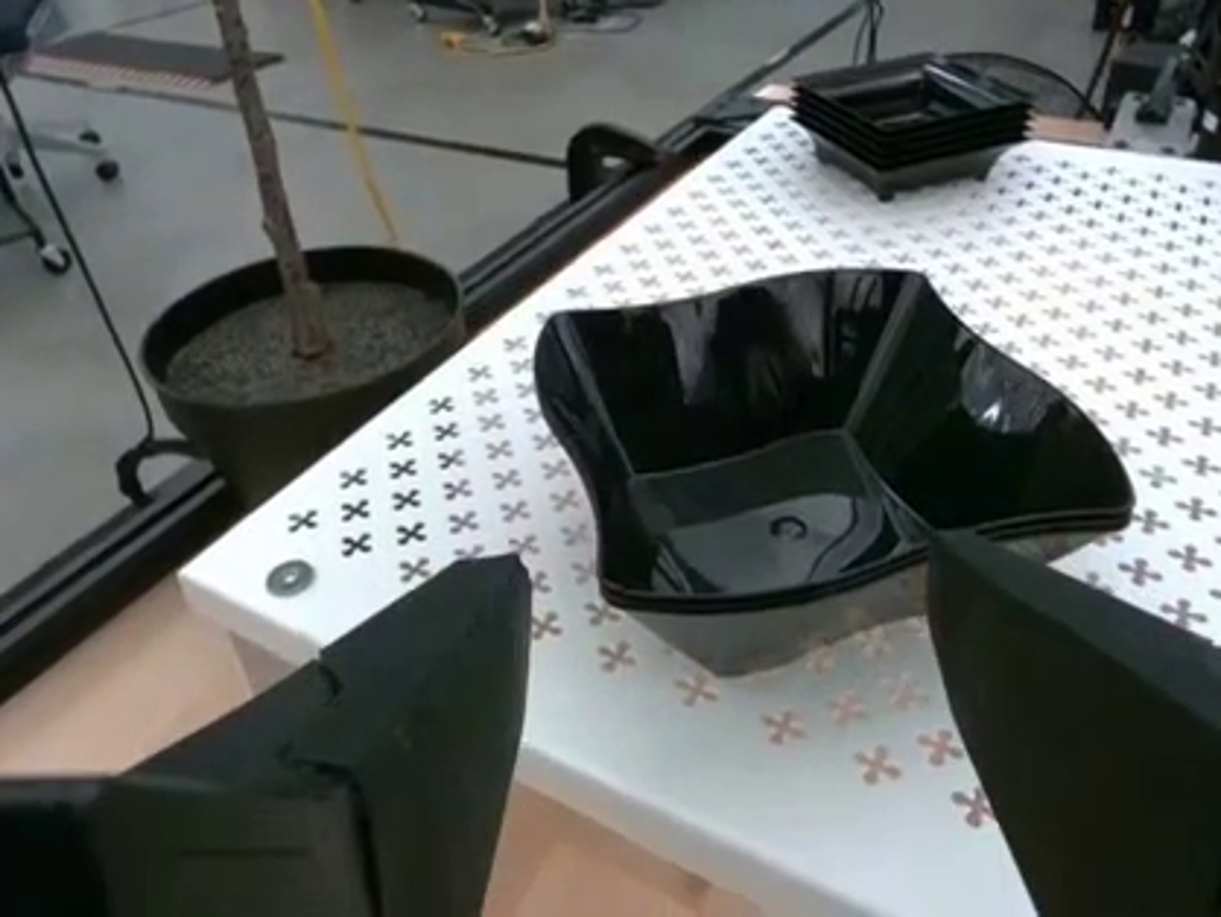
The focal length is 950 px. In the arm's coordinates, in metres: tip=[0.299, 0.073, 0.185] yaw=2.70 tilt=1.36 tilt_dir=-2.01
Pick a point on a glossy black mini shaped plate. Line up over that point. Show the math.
Glossy black mini shaped plate: pixel (790, 419)
Where the gripper would land: (706, 875)
Gap right in the image ≈ 0.026 m
Gap up in the image ≈ 0.102 m
Image right, in the arm's axes = (cos(yaw), sin(yaw)) = (cos(2.70), sin(2.70)) = (-0.904, 0.427)
Image up, in the arm's axes = (-sin(yaw), cos(yaw)) = (-0.427, -0.904)
Move = gap right * image right + gap up * image up = 0.026 * (-0.904, 0.427) + 0.102 * (-0.427, -0.904) = (-0.067, -0.081) m
New position = tip + move = (0.299, 0.073) + (-0.067, -0.081) = (0.232, -0.008) m
Distance to move = sqrt((-0.067)^2 + (-0.081)^2) = 0.105 m
Lined up already (within 0.02 m)? 0.105 >= 0.02, so no
